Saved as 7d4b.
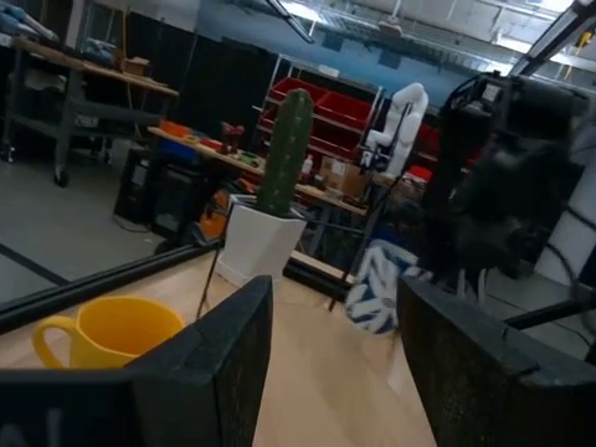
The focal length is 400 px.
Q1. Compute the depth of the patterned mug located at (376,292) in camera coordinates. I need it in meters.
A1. 0.52

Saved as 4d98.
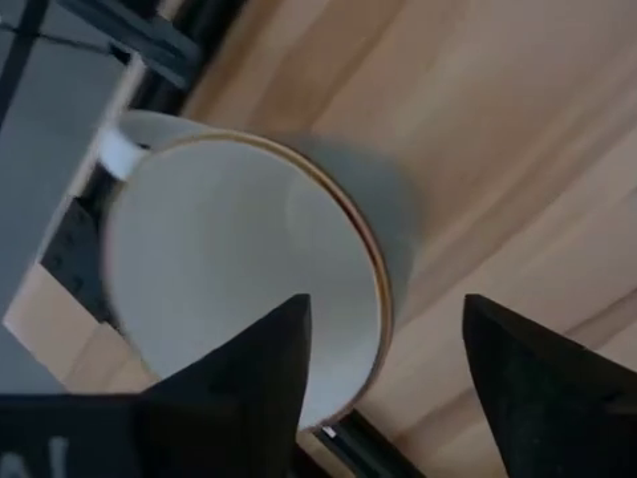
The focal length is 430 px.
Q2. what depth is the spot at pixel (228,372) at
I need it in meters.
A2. 0.07

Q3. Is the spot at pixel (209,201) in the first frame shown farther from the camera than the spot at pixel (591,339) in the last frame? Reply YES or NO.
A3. YES

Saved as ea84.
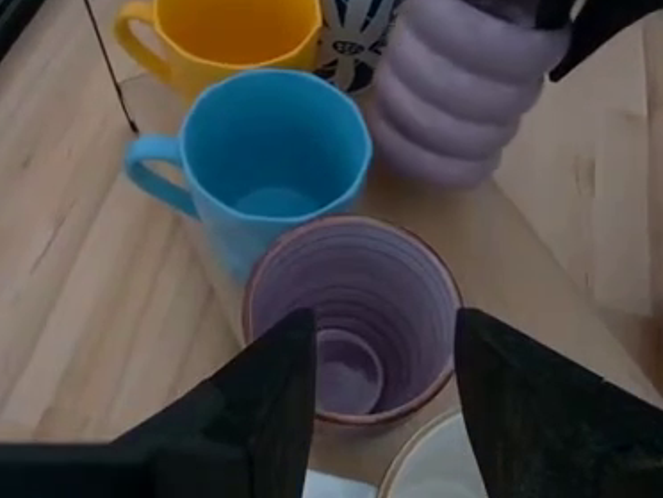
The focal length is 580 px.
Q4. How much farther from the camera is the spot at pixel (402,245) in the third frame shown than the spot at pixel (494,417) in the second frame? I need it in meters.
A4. 0.16

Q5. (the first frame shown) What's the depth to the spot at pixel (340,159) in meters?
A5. 3.31

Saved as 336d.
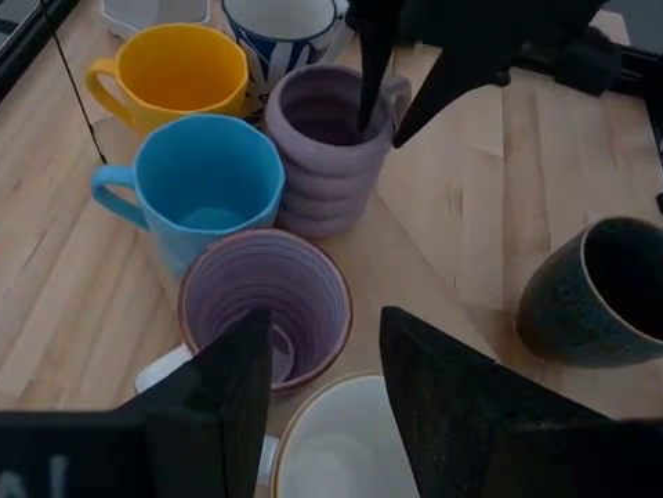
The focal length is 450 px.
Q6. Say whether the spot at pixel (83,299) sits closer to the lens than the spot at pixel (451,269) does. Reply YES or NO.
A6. YES

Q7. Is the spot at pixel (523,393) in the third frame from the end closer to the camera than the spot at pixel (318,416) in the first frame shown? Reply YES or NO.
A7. YES

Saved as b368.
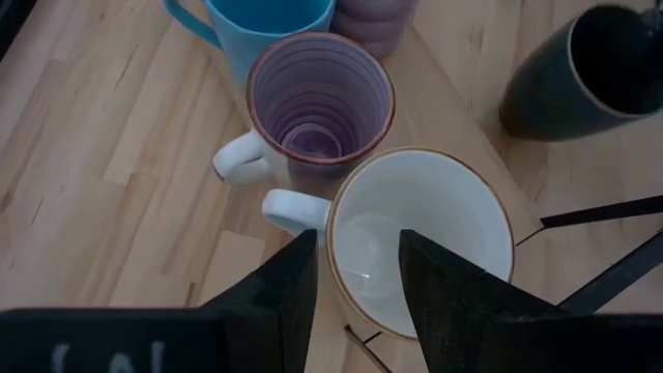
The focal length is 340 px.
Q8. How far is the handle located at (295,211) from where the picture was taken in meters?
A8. 0.18

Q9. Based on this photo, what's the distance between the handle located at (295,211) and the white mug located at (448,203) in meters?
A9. 0.09

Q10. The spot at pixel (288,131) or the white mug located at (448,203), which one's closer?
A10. white mug located at (448,203)

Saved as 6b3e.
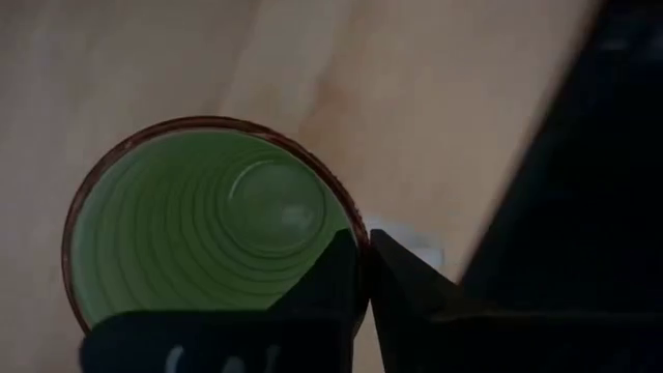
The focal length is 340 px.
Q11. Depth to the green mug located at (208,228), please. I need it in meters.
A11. 0.14

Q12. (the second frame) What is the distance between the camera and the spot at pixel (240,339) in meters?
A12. 0.08

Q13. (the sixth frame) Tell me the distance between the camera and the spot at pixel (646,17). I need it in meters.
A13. 0.20

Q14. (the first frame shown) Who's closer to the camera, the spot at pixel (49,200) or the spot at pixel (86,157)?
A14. spot at pixel (49,200)

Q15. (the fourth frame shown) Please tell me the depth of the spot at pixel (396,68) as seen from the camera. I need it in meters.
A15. 0.57

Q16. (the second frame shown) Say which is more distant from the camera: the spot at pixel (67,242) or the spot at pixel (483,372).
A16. spot at pixel (67,242)

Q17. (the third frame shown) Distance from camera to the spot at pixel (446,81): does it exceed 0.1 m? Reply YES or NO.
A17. YES

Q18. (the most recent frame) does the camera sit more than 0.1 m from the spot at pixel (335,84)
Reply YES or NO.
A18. YES

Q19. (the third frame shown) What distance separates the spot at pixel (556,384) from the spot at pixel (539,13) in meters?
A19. 0.25

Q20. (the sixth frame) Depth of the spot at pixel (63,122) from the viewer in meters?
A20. 0.17

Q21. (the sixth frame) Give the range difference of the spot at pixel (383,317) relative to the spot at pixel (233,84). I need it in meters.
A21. -0.11

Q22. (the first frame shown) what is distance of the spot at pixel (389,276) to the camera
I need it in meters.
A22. 0.52

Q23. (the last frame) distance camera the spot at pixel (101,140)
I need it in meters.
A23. 0.18

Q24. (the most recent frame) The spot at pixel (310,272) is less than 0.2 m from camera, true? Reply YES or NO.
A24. YES

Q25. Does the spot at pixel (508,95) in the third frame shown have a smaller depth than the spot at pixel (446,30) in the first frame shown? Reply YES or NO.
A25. YES

